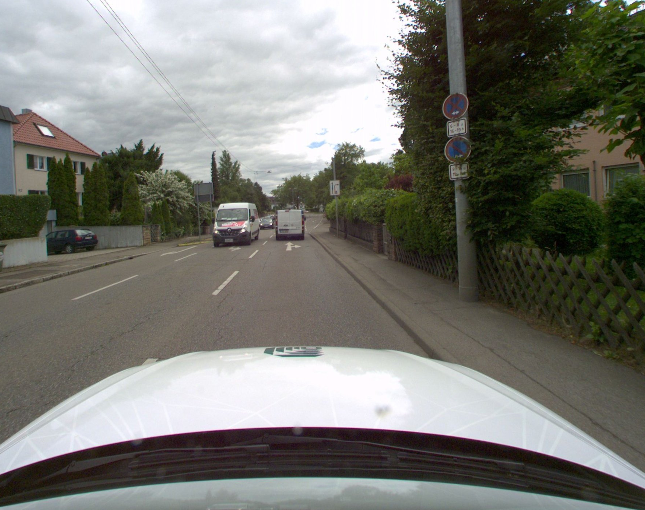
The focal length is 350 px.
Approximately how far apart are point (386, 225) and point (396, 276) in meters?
2.60

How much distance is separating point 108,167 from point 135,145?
149 inches

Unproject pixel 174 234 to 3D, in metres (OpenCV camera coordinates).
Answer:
(-10.97, -1.50, 25.17)

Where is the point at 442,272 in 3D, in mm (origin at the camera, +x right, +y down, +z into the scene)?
(2370, 311, 7432)

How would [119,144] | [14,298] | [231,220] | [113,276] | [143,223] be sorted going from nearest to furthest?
[14,298] → [113,276] → [231,220] → [143,223] → [119,144]

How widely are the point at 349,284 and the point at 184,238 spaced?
2213cm

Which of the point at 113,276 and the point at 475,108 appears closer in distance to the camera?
the point at 475,108

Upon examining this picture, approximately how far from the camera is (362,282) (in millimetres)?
7652

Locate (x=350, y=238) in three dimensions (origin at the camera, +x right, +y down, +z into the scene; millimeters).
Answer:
(1363, -897, 18243)

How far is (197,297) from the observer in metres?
6.69

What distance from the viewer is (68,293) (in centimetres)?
731

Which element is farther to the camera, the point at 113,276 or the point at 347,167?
the point at 347,167

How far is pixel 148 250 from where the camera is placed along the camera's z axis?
18.3 metres

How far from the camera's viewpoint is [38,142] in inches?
1044

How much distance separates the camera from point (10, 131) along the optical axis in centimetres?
1831

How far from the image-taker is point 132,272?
10065 millimetres

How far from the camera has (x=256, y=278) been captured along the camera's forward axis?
8.48 meters

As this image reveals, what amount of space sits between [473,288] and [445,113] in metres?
2.80

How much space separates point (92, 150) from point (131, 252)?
23250mm

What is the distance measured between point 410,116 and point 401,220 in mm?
2782

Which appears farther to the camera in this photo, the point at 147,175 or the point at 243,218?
the point at 147,175

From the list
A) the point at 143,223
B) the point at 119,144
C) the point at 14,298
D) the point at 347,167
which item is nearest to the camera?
the point at 14,298

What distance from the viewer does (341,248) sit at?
47.1ft
